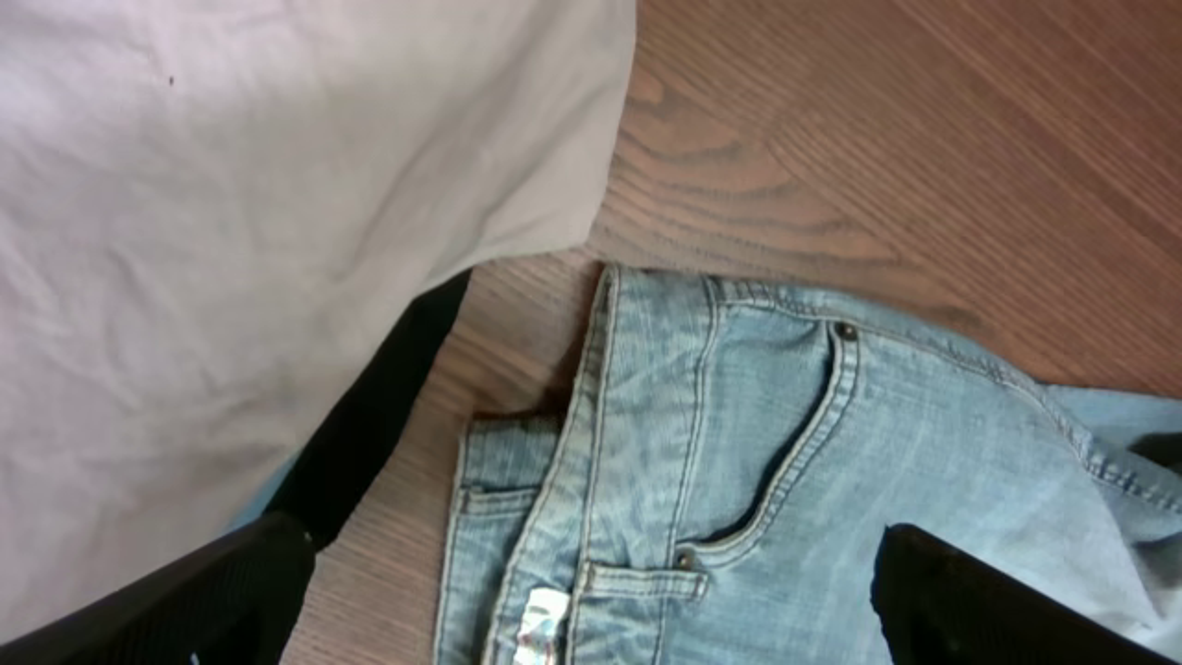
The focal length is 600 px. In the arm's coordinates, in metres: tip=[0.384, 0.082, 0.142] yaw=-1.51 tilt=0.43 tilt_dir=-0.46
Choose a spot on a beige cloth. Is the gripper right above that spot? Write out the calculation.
Beige cloth: at (277, 156)
Where the gripper would land: (508, 385)
Error right in the image ~ -0.073 m
Error up in the image ~ 0.079 m
Image right, in the arm's axes = (cos(yaw), sin(yaw)) = (cos(-1.51), sin(-1.51)) = (0.061, -0.998)
Image up, in the arm's axes = (-sin(yaw), cos(yaw)) = (0.998, 0.061)
Move = error right * image right + error up * image up = -0.073 * (0.061, -0.998) + 0.079 * (0.998, 0.061) = (0.074, 0.078) m
Goal = tip + move = (0.384, 0.082) + (0.074, 0.078) = (0.458, 0.160) m
Length of the move = sqrt(0.074**2 + 0.078**2) = 0.108 m
Lined up (within 0.02 m)? 0.108 >= 0.02, so no
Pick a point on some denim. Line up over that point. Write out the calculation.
Denim: at (789, 422)
Where the gripper would land: (508, 385)
Error right in the image ~ 0.115 m
Error up in the image ~ -0.016 m
Image right, in the arm's axes = (cos(yaw), sin(yaw)) = (cos(-1.51), sin(-1.51)) = (0.061, -0.998)
Image up, in the arm's axes = (-sin(yaw), cos(yaw)) = (0.998, 0.061)
Move = error right * image right + error up * image up = 0.115 * (0.061, -0.998) + (-0.016) * (0.998, 0.061) = (-0.009, -0.116) m
Goal = tip + move = (0.384, 0.082) + (-0.009, -0.116) = (0.375, -0.034) m
Length of the move = sqrt((-0.009)**2 + (-0.116)**2) = 0.116 m
Already lined up (within 0.02 m)? 0.116 >= 0.02, so no
